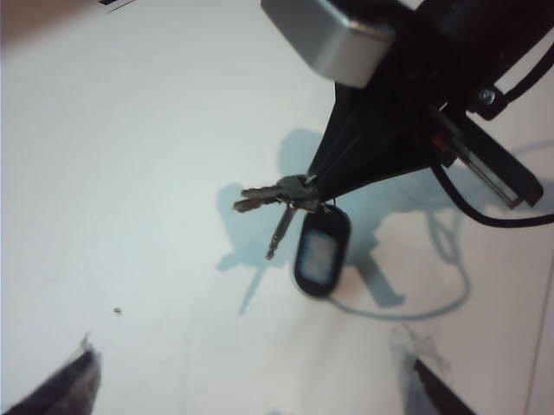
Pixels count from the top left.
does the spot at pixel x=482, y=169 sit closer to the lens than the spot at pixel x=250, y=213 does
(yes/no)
Yes.
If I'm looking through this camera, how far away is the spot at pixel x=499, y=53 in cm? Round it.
17
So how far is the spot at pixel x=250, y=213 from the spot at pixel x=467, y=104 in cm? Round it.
19
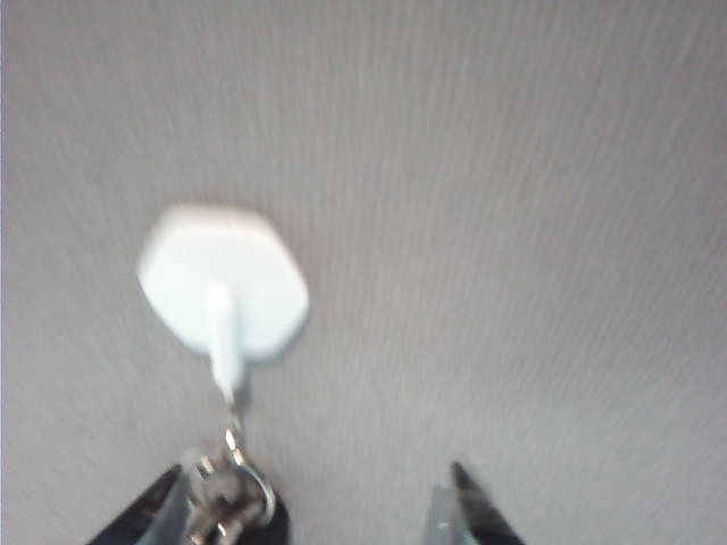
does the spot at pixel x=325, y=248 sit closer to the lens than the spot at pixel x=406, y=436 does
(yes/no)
Yes.
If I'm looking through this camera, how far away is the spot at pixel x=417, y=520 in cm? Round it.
14
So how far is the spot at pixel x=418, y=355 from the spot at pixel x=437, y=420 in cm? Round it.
2
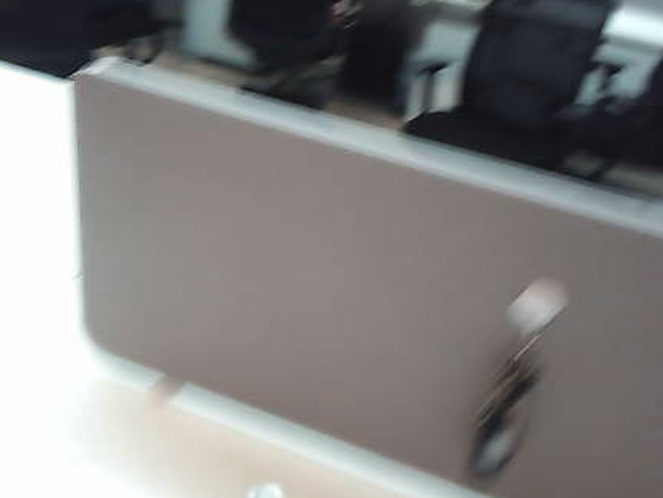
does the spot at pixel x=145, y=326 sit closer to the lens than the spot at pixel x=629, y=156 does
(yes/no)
Yes.
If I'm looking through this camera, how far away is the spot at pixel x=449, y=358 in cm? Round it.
59
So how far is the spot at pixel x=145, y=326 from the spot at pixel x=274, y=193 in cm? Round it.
22
